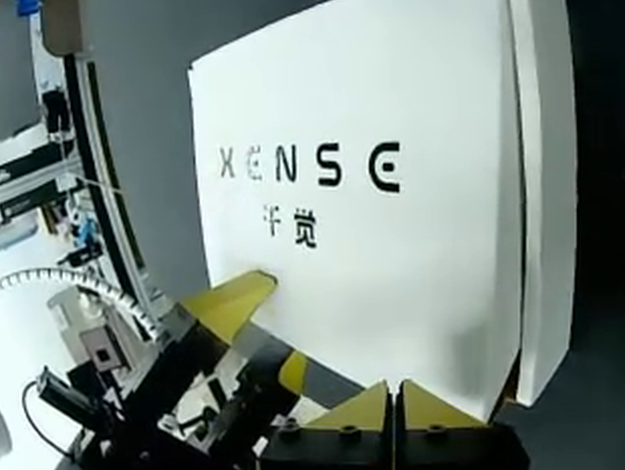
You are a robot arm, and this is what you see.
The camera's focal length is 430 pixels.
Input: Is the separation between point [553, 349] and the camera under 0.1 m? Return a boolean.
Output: false
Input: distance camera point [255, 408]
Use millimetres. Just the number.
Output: 201
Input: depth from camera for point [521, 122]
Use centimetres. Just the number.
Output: 9.6
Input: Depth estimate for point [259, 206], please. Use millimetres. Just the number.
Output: 192
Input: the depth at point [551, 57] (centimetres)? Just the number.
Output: 9.5
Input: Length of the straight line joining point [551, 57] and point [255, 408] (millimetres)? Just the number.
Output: 196
